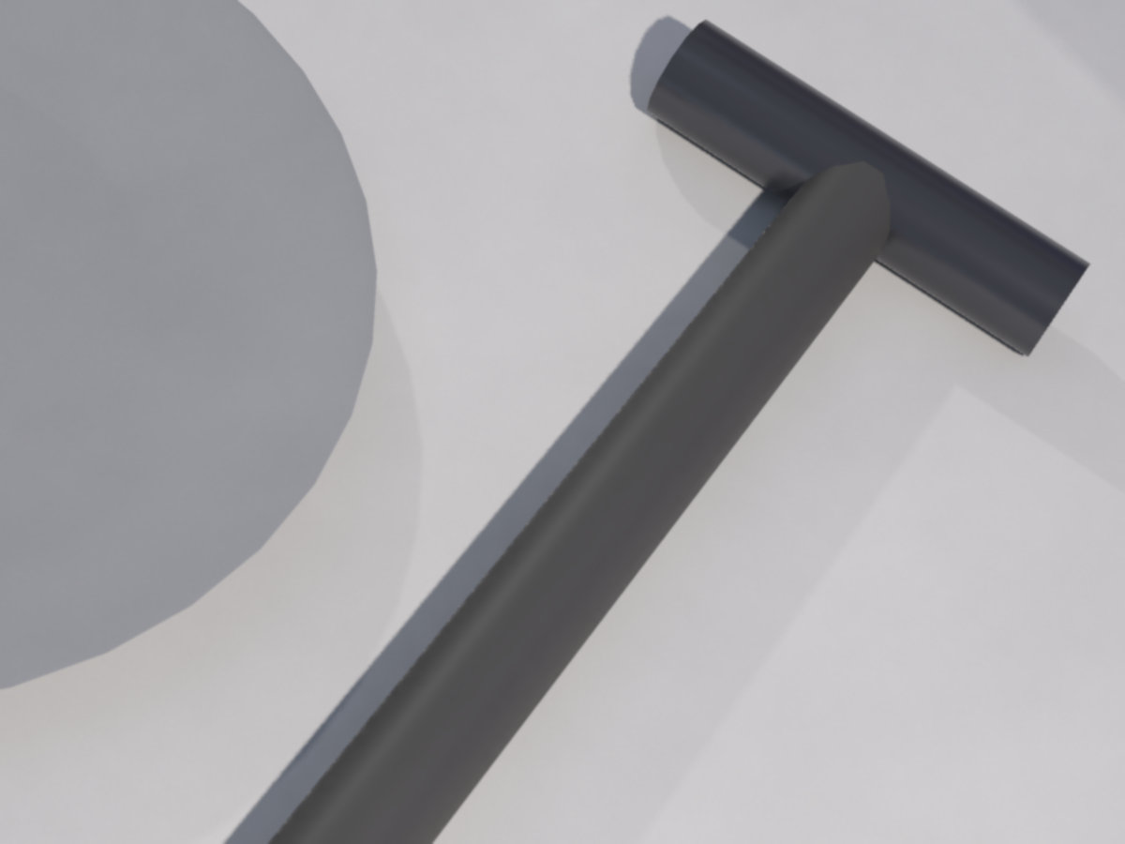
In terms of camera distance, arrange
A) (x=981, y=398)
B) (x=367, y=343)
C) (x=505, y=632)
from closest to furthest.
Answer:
(x=505, y=632) < (x=367, y=343) < (x=981, y=398)

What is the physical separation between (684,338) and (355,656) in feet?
0.346

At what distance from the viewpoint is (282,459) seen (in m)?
0.515

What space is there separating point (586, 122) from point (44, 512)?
0.584ft

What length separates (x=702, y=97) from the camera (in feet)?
1.959

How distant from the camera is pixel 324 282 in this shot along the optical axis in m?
0.544

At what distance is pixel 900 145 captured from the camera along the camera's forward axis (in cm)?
59.7

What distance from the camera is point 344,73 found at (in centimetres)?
60.2

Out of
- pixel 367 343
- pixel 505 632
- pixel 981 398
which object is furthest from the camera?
pixel 981 398

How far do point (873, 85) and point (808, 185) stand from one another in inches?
2.54

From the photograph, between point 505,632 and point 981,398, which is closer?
point 505,632

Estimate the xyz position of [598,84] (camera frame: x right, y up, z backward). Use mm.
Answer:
(9, 84, -620)

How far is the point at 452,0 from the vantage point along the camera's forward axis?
62.4cm

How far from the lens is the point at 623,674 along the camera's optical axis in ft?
1.728

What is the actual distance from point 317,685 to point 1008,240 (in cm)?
19.8

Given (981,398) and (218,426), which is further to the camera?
(981,398)

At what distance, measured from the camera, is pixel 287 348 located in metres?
0.535

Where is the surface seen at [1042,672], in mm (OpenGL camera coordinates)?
(106, -56, -552)

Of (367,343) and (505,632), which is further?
(367,343)

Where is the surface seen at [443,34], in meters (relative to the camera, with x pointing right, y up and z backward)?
(-0.029, 0.096, -0.617)

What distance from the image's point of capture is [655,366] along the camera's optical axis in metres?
0.555

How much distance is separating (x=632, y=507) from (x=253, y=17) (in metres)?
0.152

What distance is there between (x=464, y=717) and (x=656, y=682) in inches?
2.31
